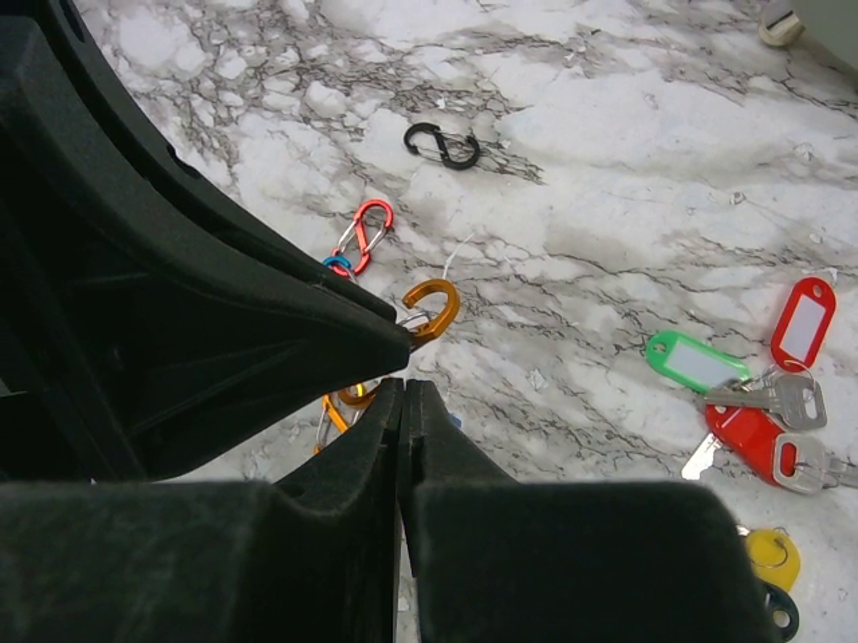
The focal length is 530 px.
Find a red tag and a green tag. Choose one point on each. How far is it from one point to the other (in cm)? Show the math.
Red tag: at (809, 311), depth ≈ 24.6 cm
Green tag: at (677, 355), depth ≈ 25.2 cm
Offset in the image plane ≈ 6.3 cm
Depth offset = 25.2 − 24.6 = 0.6 cm
Total distance = √(offset in the image plane² + depth offset²) = √(6.3² + 0.6²) = 6.3 cm
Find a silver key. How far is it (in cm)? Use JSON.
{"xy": [782, 398], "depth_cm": 23.4}
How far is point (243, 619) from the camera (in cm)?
2.9
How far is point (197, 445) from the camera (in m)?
0.134
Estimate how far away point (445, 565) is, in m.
0.031
